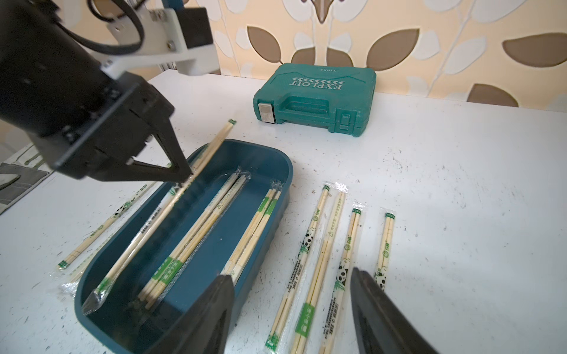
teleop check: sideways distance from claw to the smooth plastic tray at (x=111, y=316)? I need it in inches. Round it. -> left 7
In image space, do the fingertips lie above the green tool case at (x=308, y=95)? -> No.
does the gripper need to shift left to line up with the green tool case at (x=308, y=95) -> No.
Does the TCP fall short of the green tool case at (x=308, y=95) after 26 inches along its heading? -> No.
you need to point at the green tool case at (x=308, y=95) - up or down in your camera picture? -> up
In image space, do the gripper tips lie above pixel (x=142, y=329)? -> Yes.
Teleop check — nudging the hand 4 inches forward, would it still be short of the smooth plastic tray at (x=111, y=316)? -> No.
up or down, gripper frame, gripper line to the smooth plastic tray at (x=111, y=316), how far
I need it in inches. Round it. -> down 5
